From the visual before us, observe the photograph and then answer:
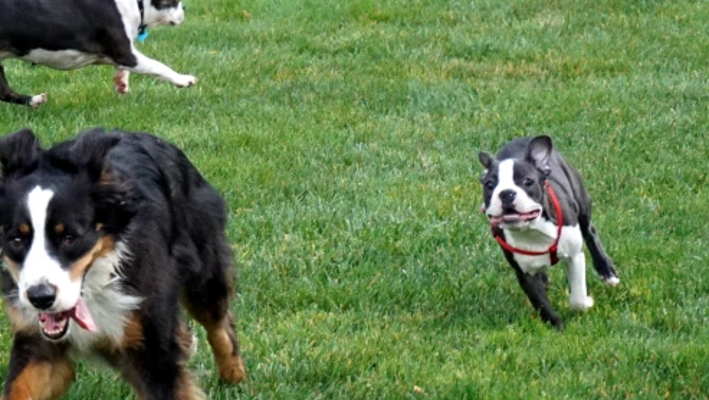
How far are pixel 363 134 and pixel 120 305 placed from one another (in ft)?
17.1

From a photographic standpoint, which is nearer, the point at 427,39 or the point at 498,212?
the point at 498,212

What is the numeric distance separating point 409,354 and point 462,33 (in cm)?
752

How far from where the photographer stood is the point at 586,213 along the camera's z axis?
22.2ft

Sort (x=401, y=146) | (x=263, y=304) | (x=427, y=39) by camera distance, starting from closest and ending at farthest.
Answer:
1. (x=263, y=304)
2. (x=401, y=146)
3. (x=427, y=39)

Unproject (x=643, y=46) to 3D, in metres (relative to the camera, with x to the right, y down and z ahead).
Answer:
(2.62, -1.39, 12.23)

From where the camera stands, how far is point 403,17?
45.0ft

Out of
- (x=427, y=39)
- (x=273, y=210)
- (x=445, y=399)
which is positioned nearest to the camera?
(x=445, y=399)

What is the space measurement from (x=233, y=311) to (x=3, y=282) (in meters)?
1.62

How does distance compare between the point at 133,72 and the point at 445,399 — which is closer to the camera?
the point at 445,399

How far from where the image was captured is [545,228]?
6.13 metres

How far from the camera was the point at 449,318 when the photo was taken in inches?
251

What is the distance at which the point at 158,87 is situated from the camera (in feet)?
36.8

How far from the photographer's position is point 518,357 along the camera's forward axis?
226 inches

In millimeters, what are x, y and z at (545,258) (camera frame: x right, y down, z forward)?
(883, 270, 6199)

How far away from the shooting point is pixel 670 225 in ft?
25.0

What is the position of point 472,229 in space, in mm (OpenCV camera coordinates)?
(663, 167, 7534)

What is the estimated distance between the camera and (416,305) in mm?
6548

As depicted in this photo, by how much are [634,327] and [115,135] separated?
2.56m

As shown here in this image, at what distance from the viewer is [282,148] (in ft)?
29.9

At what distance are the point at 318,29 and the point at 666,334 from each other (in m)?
7.75

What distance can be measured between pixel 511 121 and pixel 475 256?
9.33 ft

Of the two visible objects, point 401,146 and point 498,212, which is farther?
point 401,146
